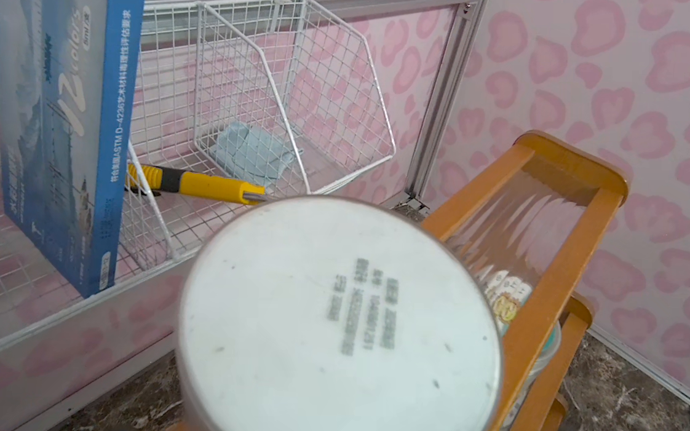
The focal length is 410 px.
| distance from camera to the top-tier white-lidded jar seen at (342,337) | 95 millimeters |
| viewer distance to the spot at (197,428) | 85 millimeters |
| distance camera to the spot at (70,360) | 439 millimeters |
| the spot at (281,281) z distance from camera | 103 millimeters |
| distance from camera to the spot at (404,40) | 597 millimeters |
| the spot at (283,329) depth from viewpoint | 94 millimeters |
| depth at the spot at (118,375) | 479 millimeters |
| the spot at (295,336) to the top-tier white-lidded jar seen at (342,337) dist | 11 millimeters |
